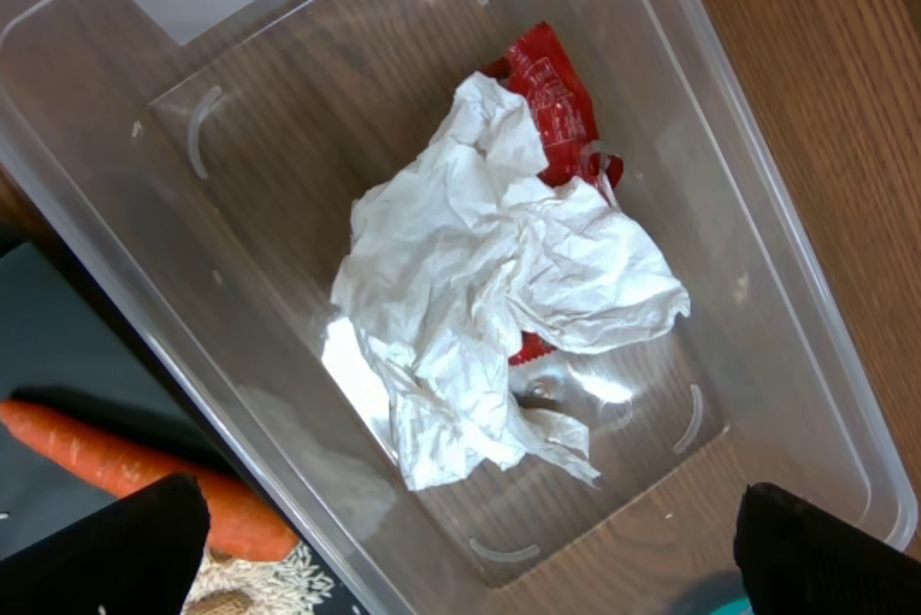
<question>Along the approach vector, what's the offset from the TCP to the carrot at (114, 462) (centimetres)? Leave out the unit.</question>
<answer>10.5</answer>
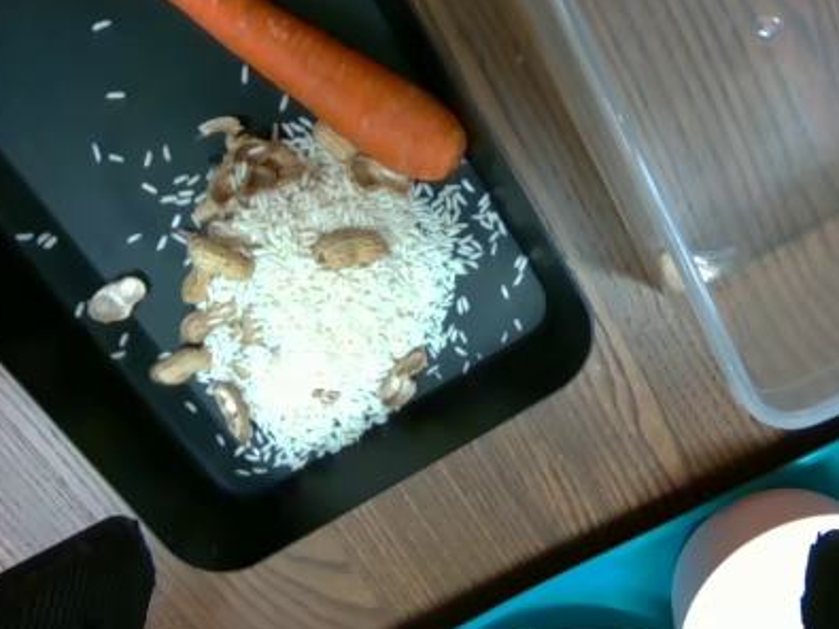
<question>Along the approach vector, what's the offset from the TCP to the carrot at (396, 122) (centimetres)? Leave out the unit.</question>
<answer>17.1</answer>
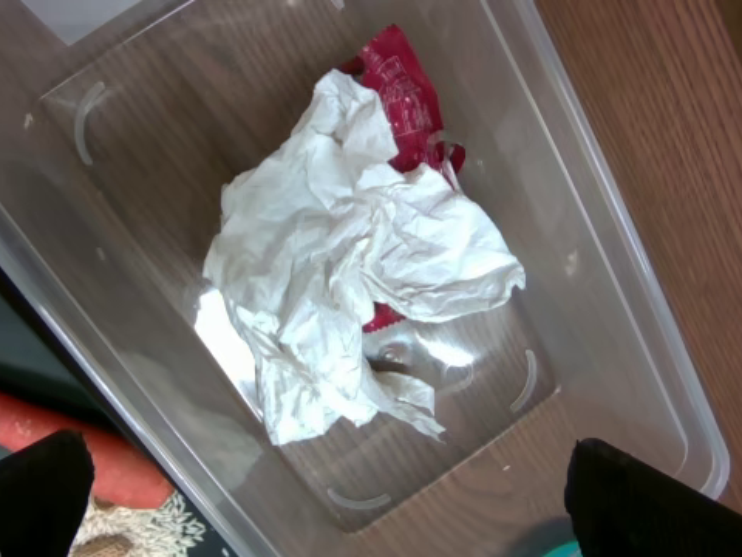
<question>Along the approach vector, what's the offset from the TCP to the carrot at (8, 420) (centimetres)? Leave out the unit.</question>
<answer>10.6</answer>
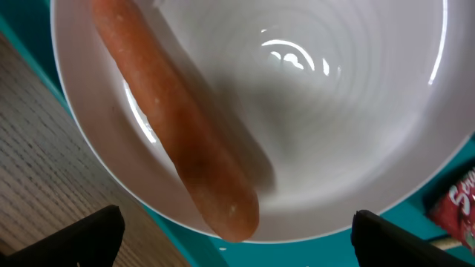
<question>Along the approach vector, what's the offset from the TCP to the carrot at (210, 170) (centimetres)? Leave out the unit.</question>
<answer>2.1</answer>
